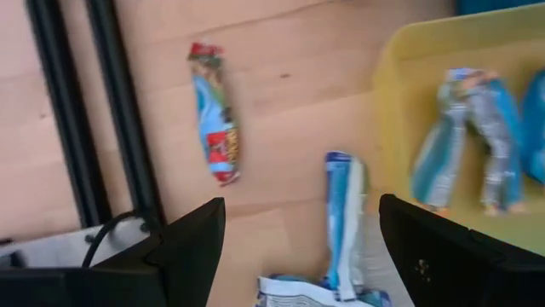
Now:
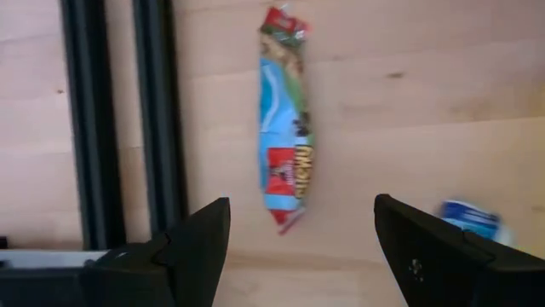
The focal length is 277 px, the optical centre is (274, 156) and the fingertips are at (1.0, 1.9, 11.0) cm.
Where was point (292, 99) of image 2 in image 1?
[217, 100]
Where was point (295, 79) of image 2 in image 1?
[216, 87]
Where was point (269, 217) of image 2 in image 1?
[214, 178]
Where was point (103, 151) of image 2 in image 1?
[87, 155]
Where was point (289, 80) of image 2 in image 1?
[213, 88]
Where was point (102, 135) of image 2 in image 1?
[85, 143]
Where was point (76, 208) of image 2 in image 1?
[71, 199]
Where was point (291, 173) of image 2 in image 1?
[224, 147]
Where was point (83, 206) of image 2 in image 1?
[76, 196]
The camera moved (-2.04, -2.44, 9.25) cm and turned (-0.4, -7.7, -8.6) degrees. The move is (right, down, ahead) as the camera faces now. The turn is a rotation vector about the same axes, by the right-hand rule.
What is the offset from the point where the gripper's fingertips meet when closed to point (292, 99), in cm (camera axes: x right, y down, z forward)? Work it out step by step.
In image 1: (217, 100)
Lens distortion: small
Without the rotation = (217, 100) rotated by (0.4, 7.7, 8.6) degrees = (264, 94)
Disparity in x = 264 - 292 = -28 px
Pixels from centre = 264 - 274 = -10 px
Depth = (focal length * move right - pixels from centre * move ahead) / disparity = (277 * (-2.04) - (-10) * 9.25) / (-28) = (-565.08 - (-92.5)) / (-28) = -472.58 / (-28) = 16.9 cm
Right of the camera = (x - centre x) * depth / focal length = (292 - 274) * 16.9 / 277 = 1.1 cm
Down from the camera = (y - centre y) * depth / focal length = (99 - 156) * 16.9 / 277 = -3.5 cm
From the fingertips = (right, down, depth) - fingertips = (1.1, -3.5, 16.9) - (1.0, 1.9, 11.0) = (0.1, -5.4, 5.9) cm
Between the fingers? no
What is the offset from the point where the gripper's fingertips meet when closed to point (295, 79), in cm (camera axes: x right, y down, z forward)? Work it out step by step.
In image 1: (216, 87)
Lens distortion: small
Without the rotation = (216, 87) rotated by (0.4, 7.7, 8.6) degrees = (265, 81)
Disparity in x = 265 - 295 = -30 px
Pixels from centre = 265 - 274 = -9 px
Depth = (focal length * move right - pixels from centre * move ahead) / disparity = (277 * (-2.04) - (-9) * 9.25) / (-30) = (-565.08 - (-83.25)) / (-30) = -481.83 / (-30) = 16.1 cm
Right of the camera = (x - centre x) * depth / focal length = (295 - 274) * 16.1 / 277 = 1.2 cm
Down from the camera = (y - centre y) * depth / focal length = (79 - 156) * 16.1 / 277 = -4.5 cm
From the fingertips = (right, down, depth) - fingertips = (1.2, -4.5, 16.1) - (1.0, 1.9, 11.0) = (0.2, -6.4, 5.1) cm
Between the fingers? no
